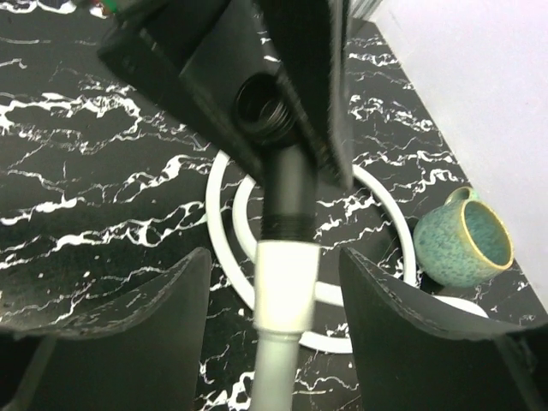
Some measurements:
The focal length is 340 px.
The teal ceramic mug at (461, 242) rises 8.6 centimeters from the table.
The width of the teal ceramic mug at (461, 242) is 12.1 centimeters.
